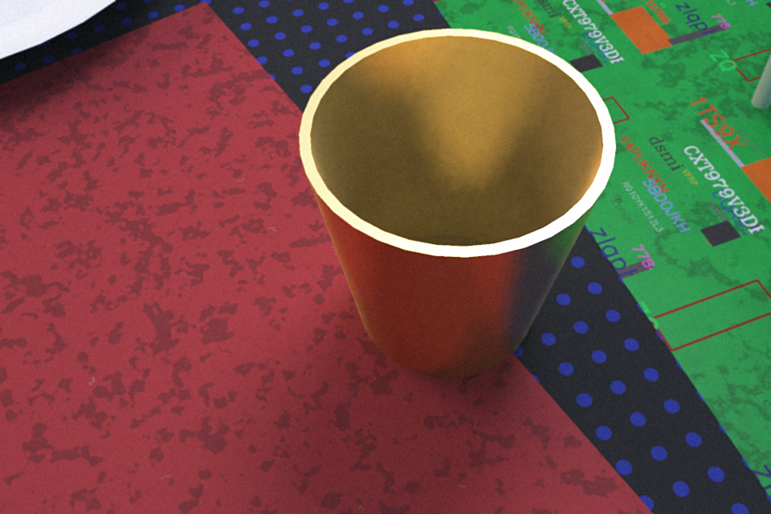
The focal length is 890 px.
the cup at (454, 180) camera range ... 12.3 in
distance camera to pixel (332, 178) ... 10.7 in
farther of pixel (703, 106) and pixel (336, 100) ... pixel (703, 106)
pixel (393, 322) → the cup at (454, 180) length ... 2.6 in
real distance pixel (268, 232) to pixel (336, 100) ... 3.4 in
